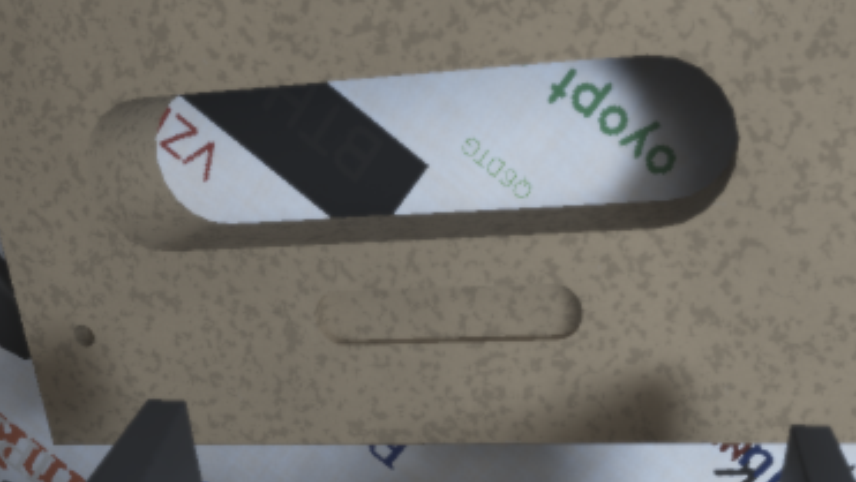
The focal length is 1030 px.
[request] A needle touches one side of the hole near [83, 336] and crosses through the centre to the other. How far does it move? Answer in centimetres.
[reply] roughly 0.5 cm
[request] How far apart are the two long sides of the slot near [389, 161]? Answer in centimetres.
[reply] roughly 3.0 cm
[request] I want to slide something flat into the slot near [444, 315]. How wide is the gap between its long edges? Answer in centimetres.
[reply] roughly 1.1 cm
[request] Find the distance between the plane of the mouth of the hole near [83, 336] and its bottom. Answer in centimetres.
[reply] roughly 0.5 cm
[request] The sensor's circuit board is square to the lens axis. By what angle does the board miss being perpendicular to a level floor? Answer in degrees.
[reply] roughly 68 deg
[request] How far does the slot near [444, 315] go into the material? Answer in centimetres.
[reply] roughly 0.3 cm
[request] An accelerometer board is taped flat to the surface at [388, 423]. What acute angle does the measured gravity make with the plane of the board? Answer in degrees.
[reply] roughly 90 deg
